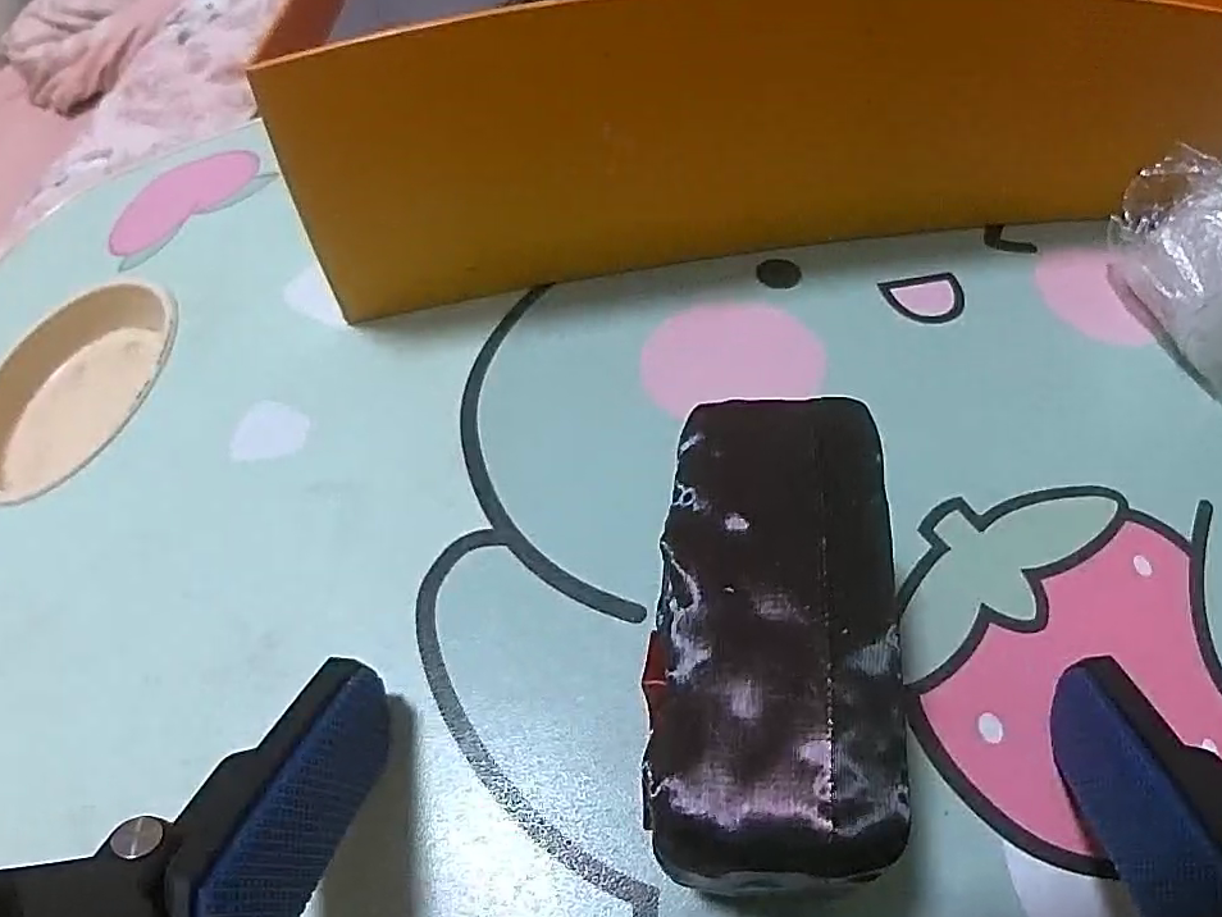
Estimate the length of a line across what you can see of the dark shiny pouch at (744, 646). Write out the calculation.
Real span ≈ 2.6 cm
Endpoints: (648, 652), (898, 639)
Span in the image = √((898 − 648)² + (652 − 639)²) = 250 px
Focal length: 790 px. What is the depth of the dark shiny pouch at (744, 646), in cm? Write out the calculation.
Depth = focal length × real span / span in the image = 790 × 2.6 / 250 = 8.2 cm
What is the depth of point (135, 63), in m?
0.459
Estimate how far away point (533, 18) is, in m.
0.116
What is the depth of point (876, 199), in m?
0.167
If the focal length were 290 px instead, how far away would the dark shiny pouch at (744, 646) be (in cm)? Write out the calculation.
Depth = focal length × real span / span in the image = 290 × 2.6 / 250 = 3.0 cm
